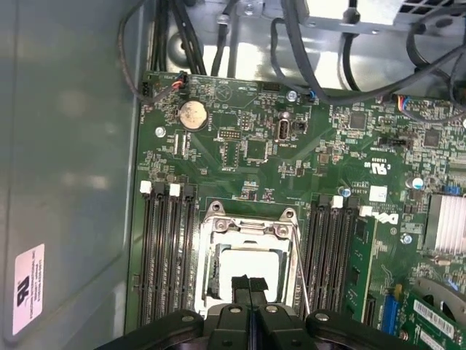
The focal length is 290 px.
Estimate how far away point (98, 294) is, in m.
0.18
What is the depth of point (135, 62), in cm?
20.2
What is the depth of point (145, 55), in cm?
21.9
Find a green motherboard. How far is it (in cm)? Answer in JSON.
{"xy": [358, 169], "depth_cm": 22.1}
